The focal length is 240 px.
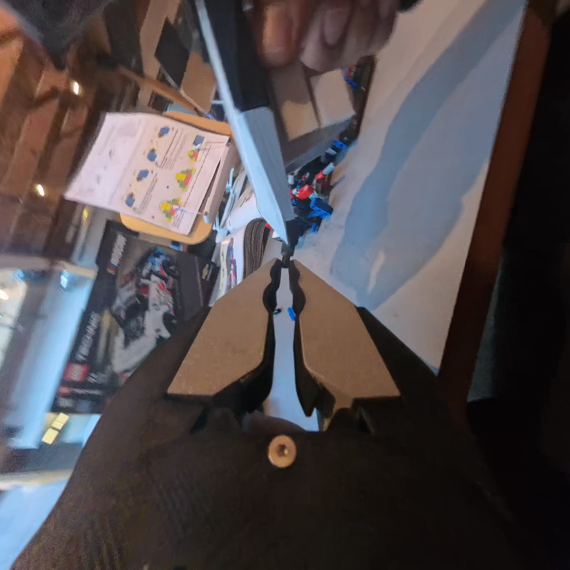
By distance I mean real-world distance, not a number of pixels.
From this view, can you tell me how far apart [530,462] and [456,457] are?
0.073 meters

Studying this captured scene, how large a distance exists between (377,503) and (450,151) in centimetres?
17.7

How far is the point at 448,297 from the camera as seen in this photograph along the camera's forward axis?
0.123 m

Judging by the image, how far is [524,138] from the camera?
4.78 inches

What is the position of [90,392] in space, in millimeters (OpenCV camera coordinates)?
(-474, 262, 583)

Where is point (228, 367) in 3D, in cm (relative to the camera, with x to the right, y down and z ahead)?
(-1.7, 2.5, 7.1)

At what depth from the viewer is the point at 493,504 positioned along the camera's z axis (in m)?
0.046

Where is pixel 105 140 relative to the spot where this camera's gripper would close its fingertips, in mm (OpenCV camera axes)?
(-515, -401, 536)

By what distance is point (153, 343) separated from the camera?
641mm

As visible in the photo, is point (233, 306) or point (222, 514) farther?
point (233, 306)

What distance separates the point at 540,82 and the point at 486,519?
19.3cm

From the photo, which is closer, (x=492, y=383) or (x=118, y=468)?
(x=118, y=468)

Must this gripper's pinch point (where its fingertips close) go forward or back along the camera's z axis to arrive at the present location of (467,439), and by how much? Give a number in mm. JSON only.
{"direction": "back", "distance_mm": 97}

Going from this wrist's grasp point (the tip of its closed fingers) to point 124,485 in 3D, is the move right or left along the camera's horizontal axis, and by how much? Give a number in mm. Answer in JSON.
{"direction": "left", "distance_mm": 30}

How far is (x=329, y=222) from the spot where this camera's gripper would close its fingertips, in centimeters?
10.9

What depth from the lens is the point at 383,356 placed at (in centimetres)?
7.5

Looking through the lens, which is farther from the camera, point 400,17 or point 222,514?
point 400,17

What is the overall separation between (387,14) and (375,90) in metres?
0.133

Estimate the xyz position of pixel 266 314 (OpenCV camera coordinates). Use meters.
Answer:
(-0.007, 0.011, 0.091)

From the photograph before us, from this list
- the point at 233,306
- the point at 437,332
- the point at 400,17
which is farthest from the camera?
the point at 400,17

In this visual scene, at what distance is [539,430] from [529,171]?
0.374 ft

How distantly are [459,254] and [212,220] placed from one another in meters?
0.564

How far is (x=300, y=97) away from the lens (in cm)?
11.2

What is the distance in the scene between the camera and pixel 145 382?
67mm

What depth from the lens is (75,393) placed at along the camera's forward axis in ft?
1.871

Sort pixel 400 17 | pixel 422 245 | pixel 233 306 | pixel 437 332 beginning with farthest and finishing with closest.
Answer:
pixel 400 17 → pixel 422 245 → pixel 437 332 → pixel 233 306

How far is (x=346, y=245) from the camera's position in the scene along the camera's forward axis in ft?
0.675
